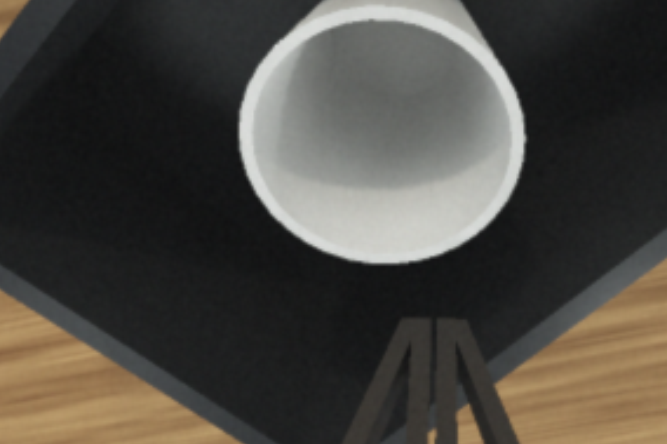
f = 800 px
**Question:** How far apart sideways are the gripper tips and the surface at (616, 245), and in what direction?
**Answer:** Just about 1.9 in to the right.

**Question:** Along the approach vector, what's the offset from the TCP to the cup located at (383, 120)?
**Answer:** Still 5.6 in.

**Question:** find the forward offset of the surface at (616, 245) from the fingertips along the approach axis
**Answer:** About 3.3 in.

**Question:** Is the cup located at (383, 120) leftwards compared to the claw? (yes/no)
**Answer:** yes

